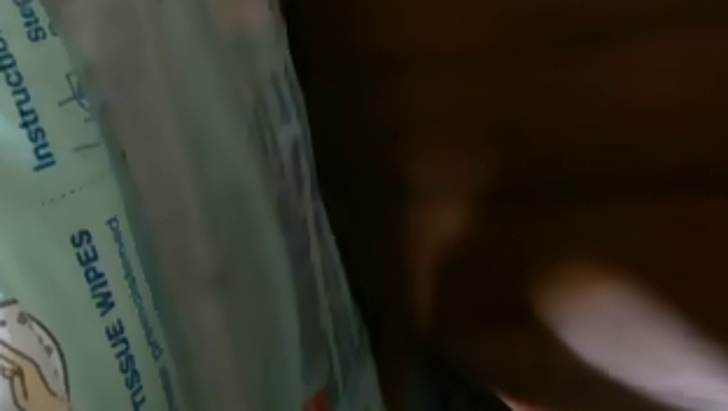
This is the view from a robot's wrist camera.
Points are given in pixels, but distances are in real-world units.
Please estimate how far pixel [365, 3] lies from pixel [306, 99].
17 mm
From the camera's viewpoint, is pixel [150, 349] closer in than pixel [306, 99]?
1. No
2. Yes
2
How far apart, point to point, are pixel [388, 358] and pixel [339, 197]?
24 mm
